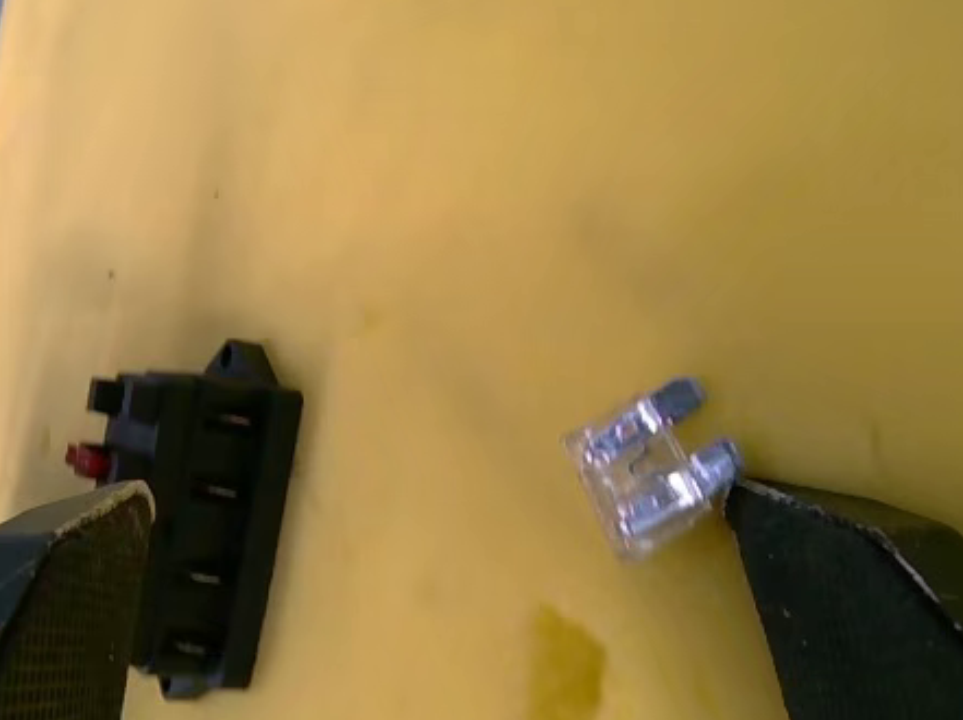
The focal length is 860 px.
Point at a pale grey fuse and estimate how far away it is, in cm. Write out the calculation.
Pixel: (645, 474)
Edges: (626, 409), (692, 525)
Size in pixels = sqrt((692 - 626)^2 + (525 - 409)^2) = 133 px
Physical size ≈ 1.6 cm
Depth = focal length * physical size / size in pixels = 860 * 1.6 / 133 = 10.3 cm
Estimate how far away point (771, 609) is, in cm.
8.7
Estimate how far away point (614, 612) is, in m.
0.108
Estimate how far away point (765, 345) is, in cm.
9.8
